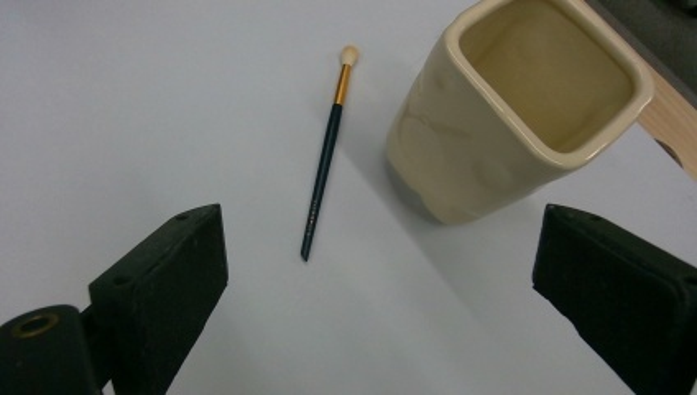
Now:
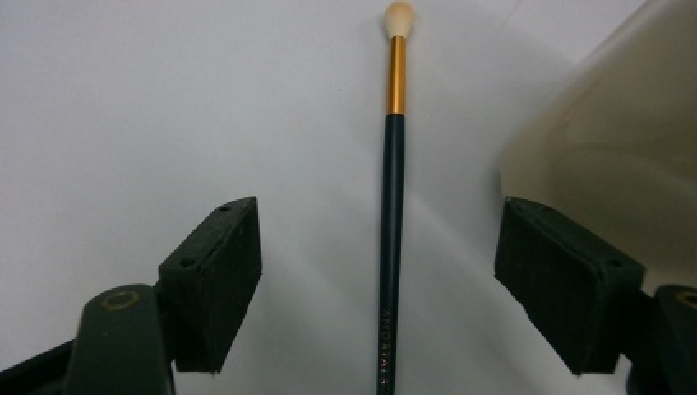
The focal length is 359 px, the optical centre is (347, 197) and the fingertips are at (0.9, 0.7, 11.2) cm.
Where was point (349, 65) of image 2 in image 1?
[316, 75]
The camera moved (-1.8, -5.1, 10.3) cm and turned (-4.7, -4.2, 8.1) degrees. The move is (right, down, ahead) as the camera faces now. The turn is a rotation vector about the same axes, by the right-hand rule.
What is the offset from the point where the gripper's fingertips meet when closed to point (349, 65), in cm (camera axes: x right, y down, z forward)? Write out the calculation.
Same point in image 1: (316, 75)
Lens distortion: small
With the camera's turn undone = (316, 75) rotated by (4.7, 4.2, -8.1) degrees = (322, 46)
Shift in x = 322 - 349 = -27 px
Pixels from centre = 322 - 347 = -25 px
Depth = (focal length · move right - pixels from centre · move ahead) / shift = (359 · (-1.8) - (-25) · 10.3) / (-27) = (-646.2 - (-257.5)) / (-27) = -388.7 / (-27) = 14.4 cm
Right of the camera = (x - centre x) · depth / focal length = (349 - 347) · 14.4 / 359 = 0.1 cm
Down from the camera = (y - centre y) · depth / focal length = (65 - 197) · 14.4 / 359 = -5.3 cm
Offset = (right, down, depth) - fingertips = (0.1, -5.3, 14.4) - (0.9, 0.7, 11.2) = (-0.8, -6.0, 3.2) cm
Between the fingers? no
